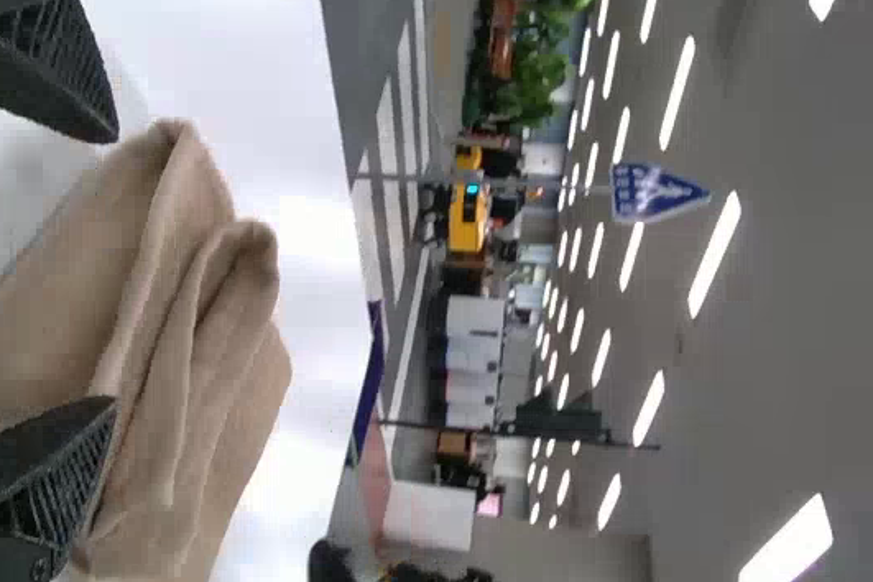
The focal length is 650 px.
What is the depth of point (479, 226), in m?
7.643
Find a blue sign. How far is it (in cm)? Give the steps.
Pixel: (648, 193)
Opposite edges: (614, 193), (709, 193)
Apparent span = 709 - 614 = 95 px
Actual span ≈ 46.6 cm
Distance from the camera = focal length × actual span / apparent span = 650 × 46.6 / 95 = 318.8 cm
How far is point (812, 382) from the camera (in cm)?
356.5
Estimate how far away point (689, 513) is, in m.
5.295
